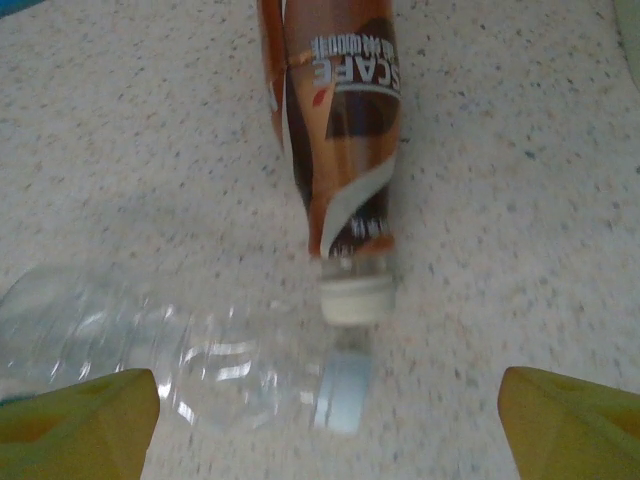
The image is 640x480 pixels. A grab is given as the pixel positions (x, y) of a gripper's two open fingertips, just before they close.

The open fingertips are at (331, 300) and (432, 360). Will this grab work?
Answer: No

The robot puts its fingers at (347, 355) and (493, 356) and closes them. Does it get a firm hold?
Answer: No

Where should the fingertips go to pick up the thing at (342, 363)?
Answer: [[303, 375], [396, 389]]

